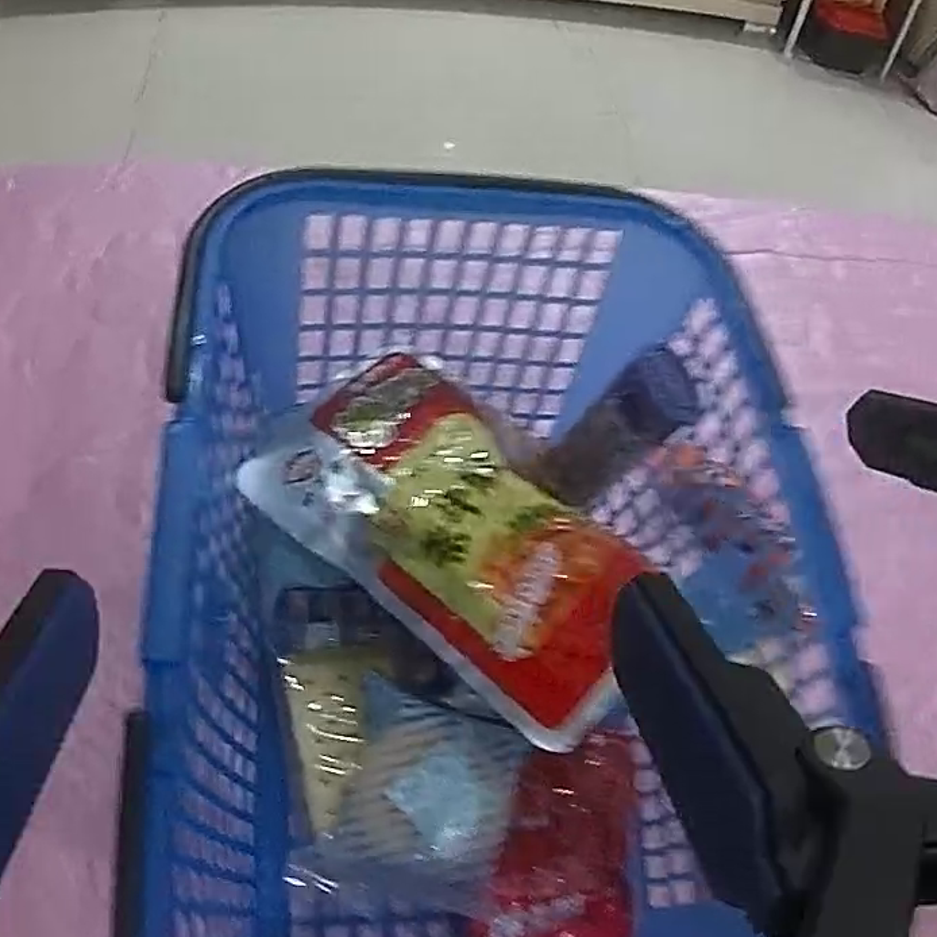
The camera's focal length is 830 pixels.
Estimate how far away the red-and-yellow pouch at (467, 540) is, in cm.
26.0
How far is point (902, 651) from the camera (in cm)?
28.9
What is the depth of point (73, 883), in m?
0.222
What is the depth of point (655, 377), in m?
0.260
